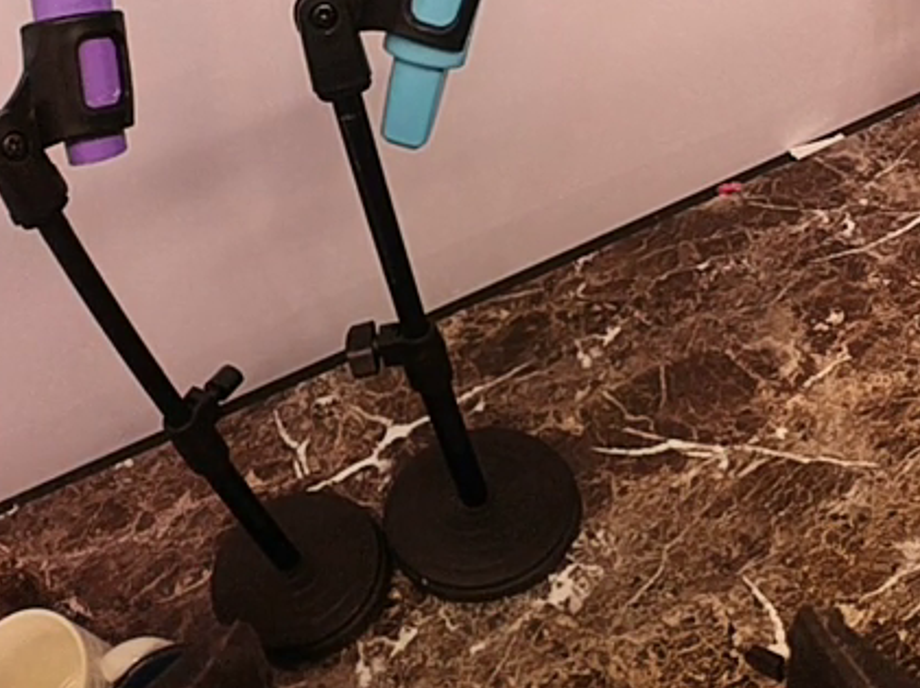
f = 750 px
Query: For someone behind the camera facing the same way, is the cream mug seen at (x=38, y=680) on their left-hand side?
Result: yes
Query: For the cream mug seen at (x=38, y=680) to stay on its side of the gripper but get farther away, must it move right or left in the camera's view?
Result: left
